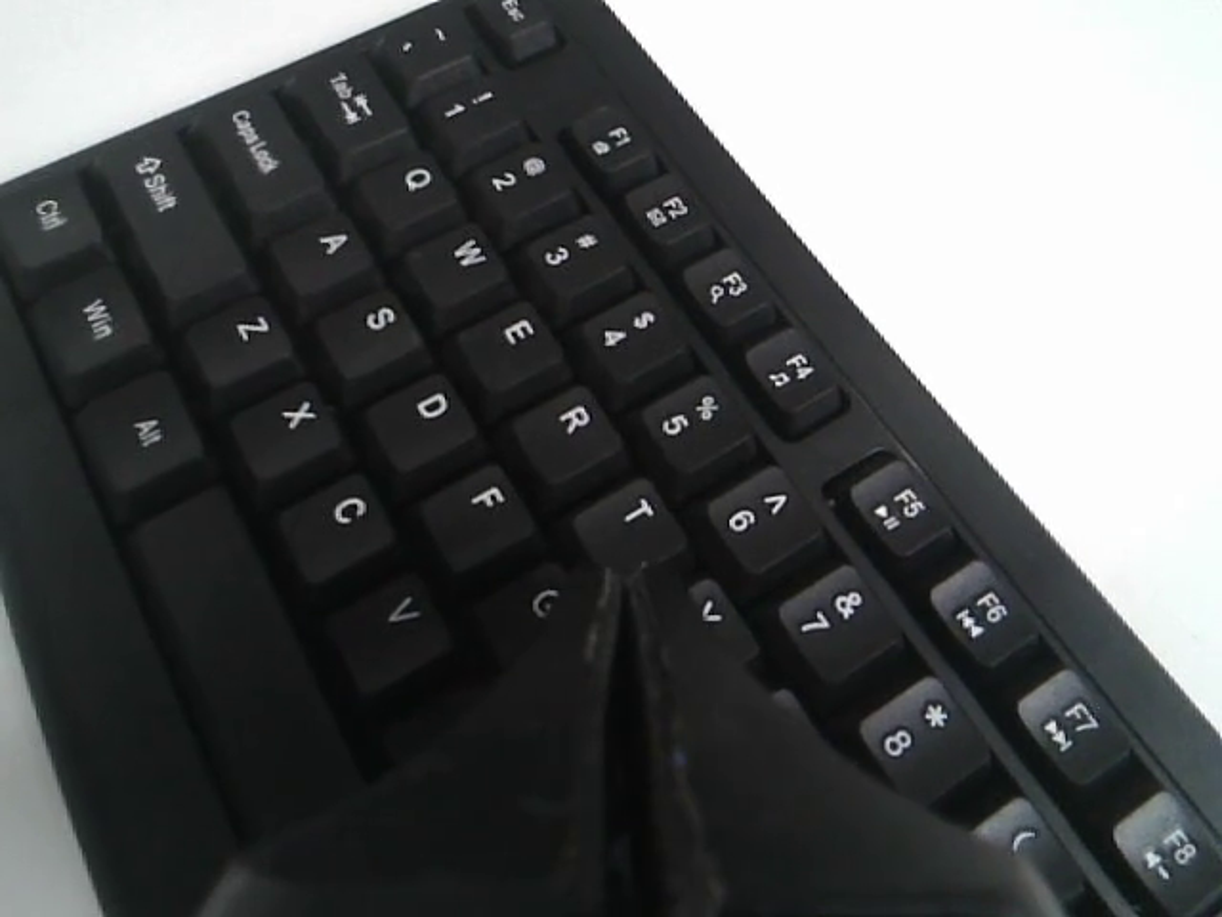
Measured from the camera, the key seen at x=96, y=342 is 16 cm away.
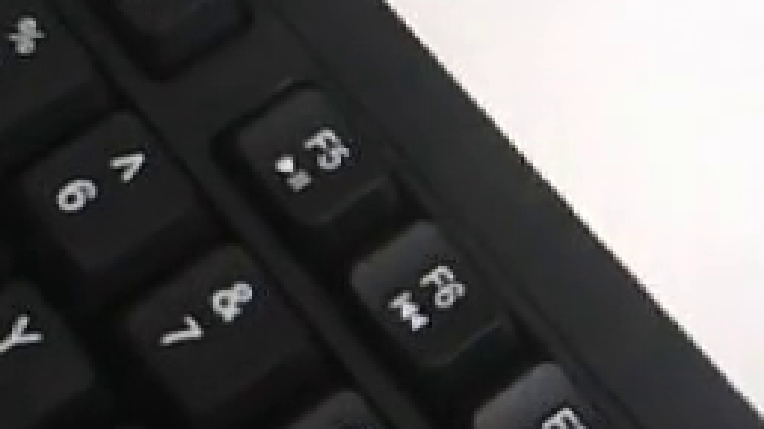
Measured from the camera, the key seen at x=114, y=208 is 15 cm away.
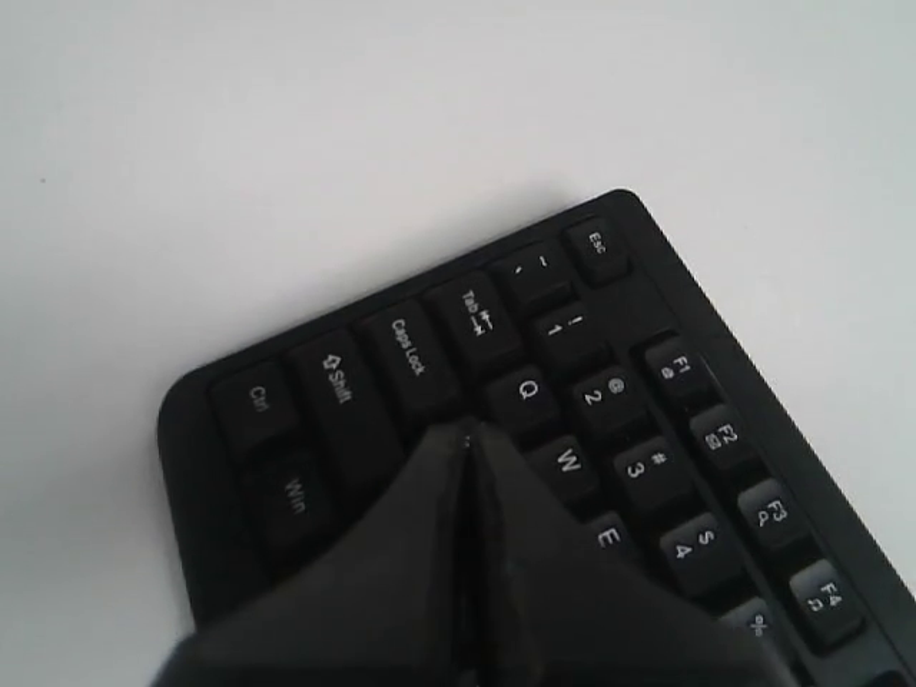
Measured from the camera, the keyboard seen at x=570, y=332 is 18 cm away.
